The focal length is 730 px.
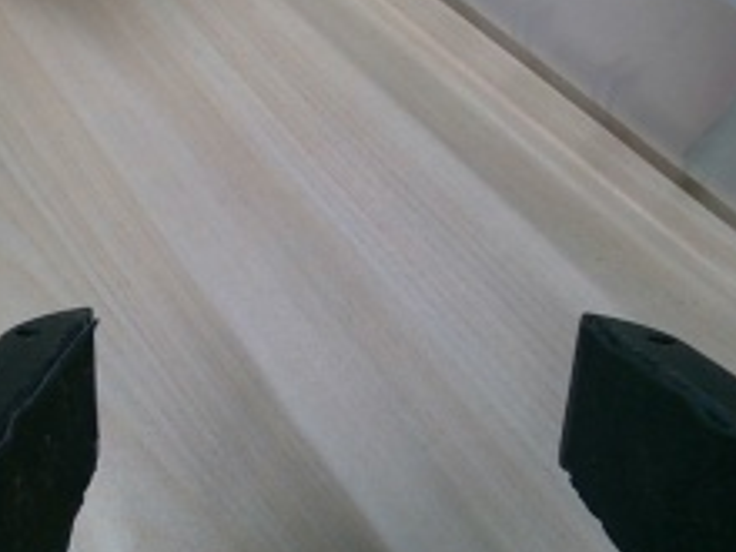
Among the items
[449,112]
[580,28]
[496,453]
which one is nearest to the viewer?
[496,453]

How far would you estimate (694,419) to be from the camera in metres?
0.078

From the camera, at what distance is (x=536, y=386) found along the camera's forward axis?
0.482ft

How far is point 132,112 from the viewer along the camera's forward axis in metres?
0.187

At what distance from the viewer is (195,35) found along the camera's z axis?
0.200 m

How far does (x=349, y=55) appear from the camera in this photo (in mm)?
193

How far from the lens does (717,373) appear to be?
0.084 meters

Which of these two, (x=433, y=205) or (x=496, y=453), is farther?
(x=433, y=205)

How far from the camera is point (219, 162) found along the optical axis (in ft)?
0.581

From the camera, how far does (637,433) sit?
0.286ft

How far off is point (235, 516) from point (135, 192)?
83 millimetres

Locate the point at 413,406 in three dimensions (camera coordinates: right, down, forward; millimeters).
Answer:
(8, 26, 145)

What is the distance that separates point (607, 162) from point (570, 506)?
0.079m

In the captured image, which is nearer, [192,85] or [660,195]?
[660,195]

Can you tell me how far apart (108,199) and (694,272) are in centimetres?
13.1

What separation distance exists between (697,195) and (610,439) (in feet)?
0.309

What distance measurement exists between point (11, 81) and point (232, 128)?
0.228 ft

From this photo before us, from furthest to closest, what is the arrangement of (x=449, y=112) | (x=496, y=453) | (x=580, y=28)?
(x=449, y=112) > (x=580, y=28) > (x=496, y=453)

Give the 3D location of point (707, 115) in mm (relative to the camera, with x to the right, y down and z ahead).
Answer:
(62, -30, 146)

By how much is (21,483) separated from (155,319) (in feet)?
0.300

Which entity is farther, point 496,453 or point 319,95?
point 319,95

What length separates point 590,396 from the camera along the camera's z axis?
0.096 meters

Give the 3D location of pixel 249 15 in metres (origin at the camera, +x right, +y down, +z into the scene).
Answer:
(-0.034, -0.073, 0.202)
